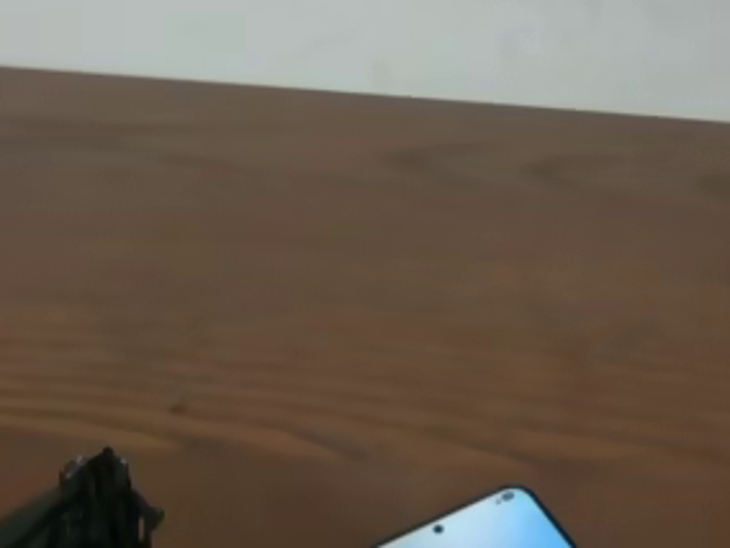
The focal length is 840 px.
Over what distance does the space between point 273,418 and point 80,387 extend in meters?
0.080

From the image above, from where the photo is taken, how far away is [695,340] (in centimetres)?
37.9

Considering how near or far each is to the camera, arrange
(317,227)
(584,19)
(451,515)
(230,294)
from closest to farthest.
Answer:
(451,515) → (230,294) → (317,227) → (584,19)

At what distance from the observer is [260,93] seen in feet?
1.994

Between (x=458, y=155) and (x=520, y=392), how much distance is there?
220 mm

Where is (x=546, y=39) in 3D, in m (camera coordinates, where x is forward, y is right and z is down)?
(0.574, 0.129, -0.166)

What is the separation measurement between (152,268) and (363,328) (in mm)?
111

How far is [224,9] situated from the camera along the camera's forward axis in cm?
59.1

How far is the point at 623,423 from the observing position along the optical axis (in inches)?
13.28

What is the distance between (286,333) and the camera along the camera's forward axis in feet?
1.271

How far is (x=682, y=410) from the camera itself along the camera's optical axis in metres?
0.342

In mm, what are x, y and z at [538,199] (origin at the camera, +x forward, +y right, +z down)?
(489, 104, -44)

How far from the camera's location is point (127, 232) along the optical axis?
454mm

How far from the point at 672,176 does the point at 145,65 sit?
0.379m

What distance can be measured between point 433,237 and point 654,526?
20.5 centimetres

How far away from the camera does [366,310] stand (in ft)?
1.316

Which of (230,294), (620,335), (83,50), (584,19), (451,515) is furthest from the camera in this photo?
(83,50)

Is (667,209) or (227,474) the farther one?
(667,209)

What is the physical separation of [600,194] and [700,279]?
0.095 meters

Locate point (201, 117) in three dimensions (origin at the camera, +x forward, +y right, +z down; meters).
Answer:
(0.572, -0.105, -0.104)

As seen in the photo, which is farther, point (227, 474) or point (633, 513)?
point (227, 474)

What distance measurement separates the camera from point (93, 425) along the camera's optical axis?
13.44 inches

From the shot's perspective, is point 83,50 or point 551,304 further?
point 83,50
